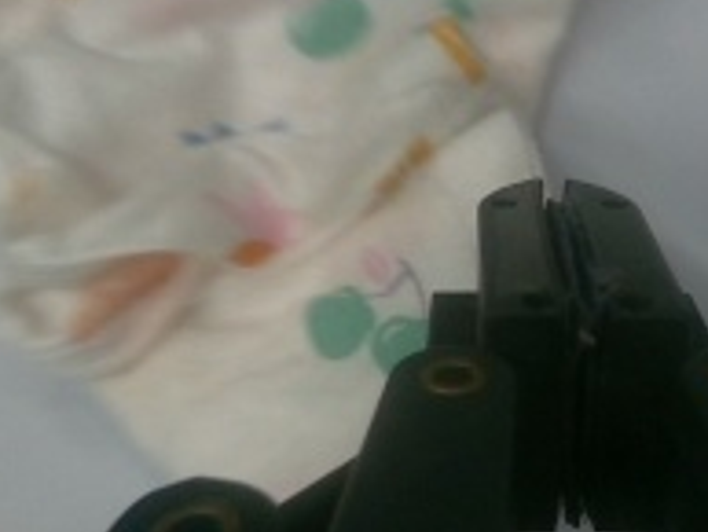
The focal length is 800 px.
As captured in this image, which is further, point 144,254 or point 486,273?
point 144,254

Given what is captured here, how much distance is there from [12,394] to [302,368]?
63 mm

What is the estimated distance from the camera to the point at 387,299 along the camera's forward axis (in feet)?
0.43

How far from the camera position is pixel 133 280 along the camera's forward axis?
13.6 cm

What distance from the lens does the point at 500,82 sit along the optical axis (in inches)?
5.99

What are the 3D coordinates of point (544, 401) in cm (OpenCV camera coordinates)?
(1.9, 1.3, 7.8)

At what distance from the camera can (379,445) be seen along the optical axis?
66mm

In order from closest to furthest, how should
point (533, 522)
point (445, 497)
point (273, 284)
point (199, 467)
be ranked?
1. point (445, 497)
2. point (533, 522)
3. point (199, 467)
4. point (273, 284)

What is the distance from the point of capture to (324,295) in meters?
0.14

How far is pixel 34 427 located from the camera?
155 mm

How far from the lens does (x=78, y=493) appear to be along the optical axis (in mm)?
147

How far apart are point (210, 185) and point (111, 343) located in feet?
0.10

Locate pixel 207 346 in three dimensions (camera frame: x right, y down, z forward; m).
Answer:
(-0.024, 0.013, 0.141)

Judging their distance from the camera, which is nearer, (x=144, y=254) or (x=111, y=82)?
(x=144, y=254)

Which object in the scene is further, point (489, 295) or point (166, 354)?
point (166, 354)

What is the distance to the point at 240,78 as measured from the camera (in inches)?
6.44

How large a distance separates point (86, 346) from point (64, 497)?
0.03 m

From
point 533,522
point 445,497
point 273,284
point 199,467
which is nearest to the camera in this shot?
point 445,497

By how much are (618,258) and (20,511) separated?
4.53 inches

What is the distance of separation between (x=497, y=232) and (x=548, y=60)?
75mm

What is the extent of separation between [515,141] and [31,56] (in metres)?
0.09

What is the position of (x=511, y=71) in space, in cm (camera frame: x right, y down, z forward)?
(3.1, -3.8, 15.2)

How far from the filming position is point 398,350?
0.355 ft
